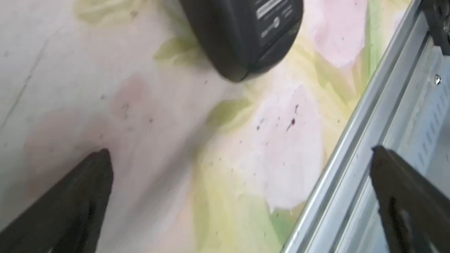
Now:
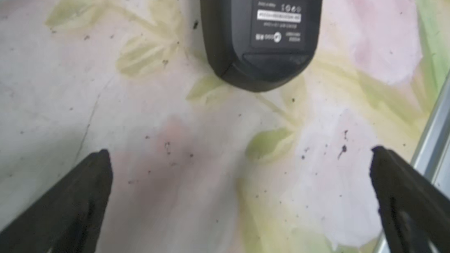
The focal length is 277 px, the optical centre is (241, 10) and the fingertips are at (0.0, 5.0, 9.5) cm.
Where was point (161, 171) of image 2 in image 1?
[115, 135]
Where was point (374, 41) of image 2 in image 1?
[332, 26]
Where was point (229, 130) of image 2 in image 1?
[193, 97]
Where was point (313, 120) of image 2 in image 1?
[272, 93]
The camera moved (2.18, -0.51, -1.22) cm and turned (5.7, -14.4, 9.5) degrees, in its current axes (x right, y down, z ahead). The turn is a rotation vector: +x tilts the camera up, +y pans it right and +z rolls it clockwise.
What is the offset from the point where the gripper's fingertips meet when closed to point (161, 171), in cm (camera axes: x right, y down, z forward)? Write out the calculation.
Match in image 1: (115, 135)
Lens distortion: small
With the camera's turn undone = (115, 135) rotated by (-5.7, 14.4, -9.5) degrees = (211, 173)
Parallax in x = 211 - 161 = 50 px
Pixels from centre = 211 - 241 = -30 px
Depth = (focal length * move right - pixels from centre * move ahead) / parallax = (277 * 2.18 - (-30) * (-1.22)) / 50 = (603.86 - 36.6) / 50 = 567.26 / 50 = 11.3 cm
Right of the camera ≈ -3.2 cm
Down from the camera ≈ 6.1 cm
From the fingertips = (right, down, depth) - fingertips = (-3.2, 6.1, 11.3) - (0.0, 5.0, 9.5) = (-3.2, 1.1, 1.8) cm
Between the fingers? maybe
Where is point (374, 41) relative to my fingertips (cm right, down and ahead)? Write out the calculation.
Match in image 1: (332, 26)
Lens distortion: small
With the camera's turn undone = (332, 26) rotated by (-5.7, 14.4, -9.5) degrees = (423, 34)
Parallax in x = 423 - 374 = 49 px
Pixels from centre = 423 - 241 = 182 px
Depth = (focal length * move right - pixels from centre * move ahead) / parallax = (277 * 2.18 - 182 * (-1.22)) / 49 = (603.86 - (-222.04)) / 49 = 825.9 / 49 = 16.9 cm
Right of the camera = (x - centre x) * depth / focal length = (374 - 241) * 16.9 / 277 = 8.1 cm
Down from the camera = (y - centre y) * depth / focal length = (41 - 10) * 16.9 / 277 = 1.9 cm
From the fingertips = (right, down, depth) - fingertips = (8.1, 1.9, 16.9) - (0.0, 5.0, 9.5) = (8.1, -3.1, 7.4) cm
Between the fingers? no
